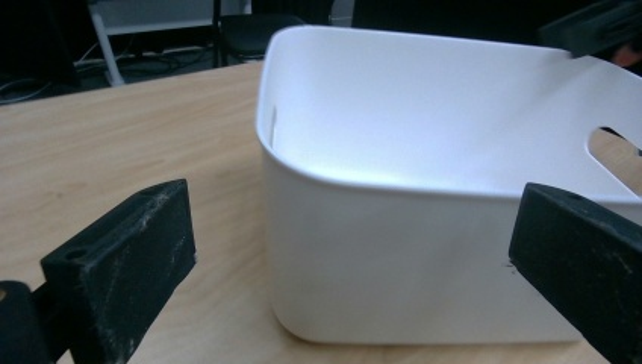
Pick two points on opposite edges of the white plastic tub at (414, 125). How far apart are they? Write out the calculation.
Actual size ~ 22.2 cm
Edge pixels: (449, 38), (449, 342)
Size in pixels = 342 - 38 = 304 px
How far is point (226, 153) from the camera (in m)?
0.36
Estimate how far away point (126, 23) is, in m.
1.61
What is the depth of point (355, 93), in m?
0.28
